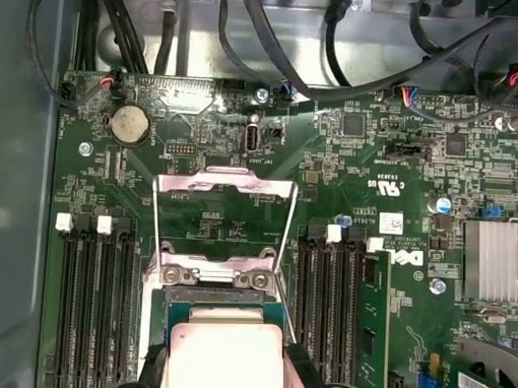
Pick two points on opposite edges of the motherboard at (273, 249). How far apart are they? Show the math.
Physical size ≈ 23.6 cm
Opposite edges: (48, 235), (494, 263)
Size in pixels = √((494 - 48)² + (263 - 235)²) = 447 px
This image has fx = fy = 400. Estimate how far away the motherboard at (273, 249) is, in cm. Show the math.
Depth = focal length × physical size / size in pixels = 400 × 23.6 / 447 = 21.1 cm
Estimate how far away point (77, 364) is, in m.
0.208
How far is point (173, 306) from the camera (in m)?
0.153
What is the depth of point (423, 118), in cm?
22.4
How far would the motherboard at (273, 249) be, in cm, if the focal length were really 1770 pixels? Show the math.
Depth = focal length × physical size / size in pixels = 1770 × 23.6 / 447 = 93.4 cm
